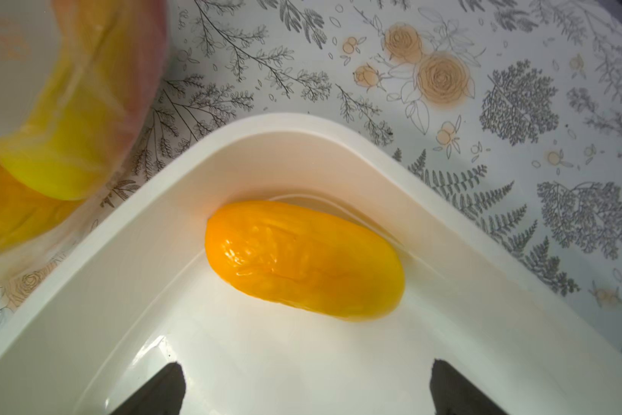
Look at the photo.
> you need to point at the white plastic tray seen at [303, 384] - up or down in your camera picture? Answer in JSON.
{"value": "down"}
> I'd like the distance from the camera to the white plastic tray seen at [303, 384]. Give it in cm. Round it. Answer in JSON.
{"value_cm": 18}
